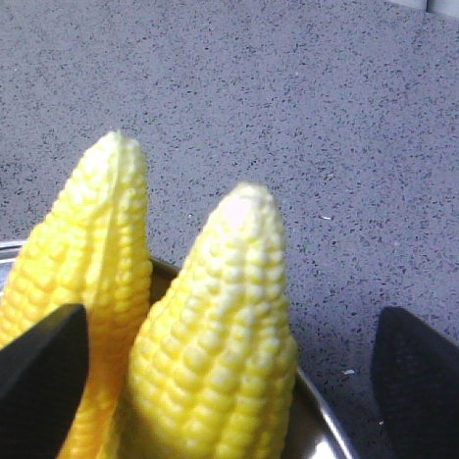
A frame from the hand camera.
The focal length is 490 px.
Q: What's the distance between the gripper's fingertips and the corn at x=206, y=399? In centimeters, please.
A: 2.1 cm
